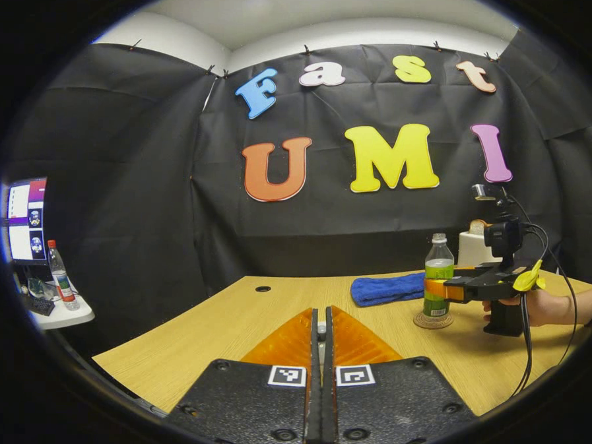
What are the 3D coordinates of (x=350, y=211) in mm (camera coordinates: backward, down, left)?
(-733, -43, -195)

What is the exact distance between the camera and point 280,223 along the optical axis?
2.678 ft

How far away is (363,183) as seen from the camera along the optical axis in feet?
2.370

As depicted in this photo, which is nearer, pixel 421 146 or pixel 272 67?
pixel 421 146

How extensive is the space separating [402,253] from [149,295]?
1015mm

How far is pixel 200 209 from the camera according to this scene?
91.5 cm

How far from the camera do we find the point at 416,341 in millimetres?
267

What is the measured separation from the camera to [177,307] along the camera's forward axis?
2.494 ft

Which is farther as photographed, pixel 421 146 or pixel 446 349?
pixel 421 146

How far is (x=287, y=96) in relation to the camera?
848 millimetres

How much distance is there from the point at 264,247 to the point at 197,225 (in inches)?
13.86

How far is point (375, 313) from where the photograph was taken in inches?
16.39

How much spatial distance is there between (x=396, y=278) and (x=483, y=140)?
698 millimetres

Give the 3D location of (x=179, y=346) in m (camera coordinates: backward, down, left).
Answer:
(-0.293, 0.270, 0.235)

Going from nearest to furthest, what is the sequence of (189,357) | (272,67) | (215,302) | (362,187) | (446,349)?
(446,349), (189,357), (215,302), (362,187), (272,67)

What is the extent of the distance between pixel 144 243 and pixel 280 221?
0.581m

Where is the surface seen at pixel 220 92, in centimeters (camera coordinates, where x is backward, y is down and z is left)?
(-96.9, -86.7, 47.9)

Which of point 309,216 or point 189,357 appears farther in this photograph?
point 309,216

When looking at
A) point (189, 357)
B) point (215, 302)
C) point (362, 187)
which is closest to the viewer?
point (189, 357)

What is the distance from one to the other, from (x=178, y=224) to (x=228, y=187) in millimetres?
297

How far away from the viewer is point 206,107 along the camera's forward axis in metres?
0.960

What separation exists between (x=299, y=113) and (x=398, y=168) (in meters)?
0.512

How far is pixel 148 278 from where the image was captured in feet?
2.229
